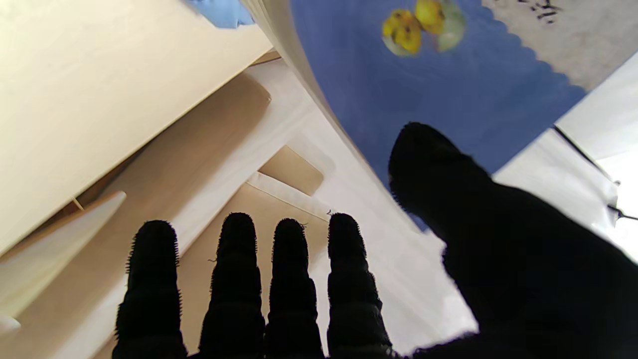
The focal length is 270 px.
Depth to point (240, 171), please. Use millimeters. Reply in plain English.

Point (240, 171) has a depth from the camera of 549 millimeters.

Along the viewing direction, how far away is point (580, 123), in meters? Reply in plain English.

Looking through the camera, point (580, 123) is about 0.982 meters away.

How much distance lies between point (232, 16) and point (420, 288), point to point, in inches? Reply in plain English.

The 3D distance between point (232, 16) and point (420, 288) comes to 22.8 inches.

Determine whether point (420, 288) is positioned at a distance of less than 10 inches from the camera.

No

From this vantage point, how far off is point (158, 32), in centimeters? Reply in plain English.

Point (158, 32) appears at a camera distance of 28.2 centimeters.

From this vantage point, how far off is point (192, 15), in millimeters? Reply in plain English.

Looking through the camera, point (192, 15) is about 303 millimeters away.

